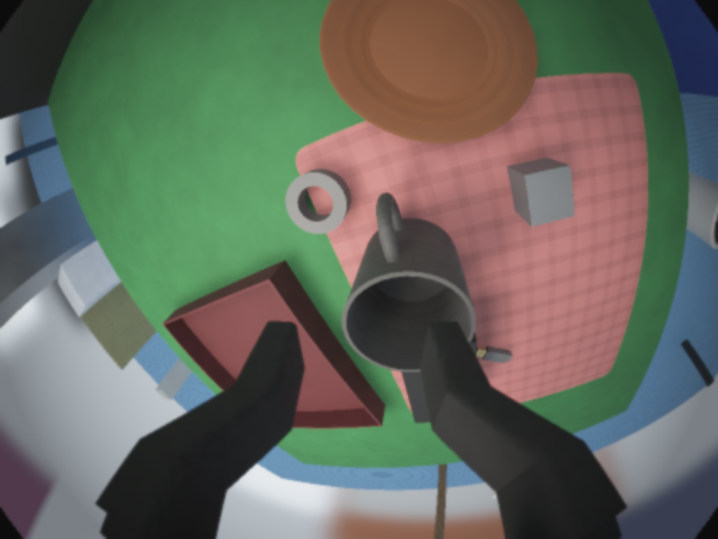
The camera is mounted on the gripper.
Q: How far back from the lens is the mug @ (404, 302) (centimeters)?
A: The depth is 27.0cm.
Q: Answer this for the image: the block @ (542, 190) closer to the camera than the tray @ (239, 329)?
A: Yep
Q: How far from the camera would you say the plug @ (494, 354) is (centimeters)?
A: I'd say 28.2cm.
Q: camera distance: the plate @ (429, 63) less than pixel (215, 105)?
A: Yep
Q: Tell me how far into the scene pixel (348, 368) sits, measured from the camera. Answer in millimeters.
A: Estimated at 325mm.
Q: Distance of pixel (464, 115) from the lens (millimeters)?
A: Pixel (464, 115) sits about 167mm away.
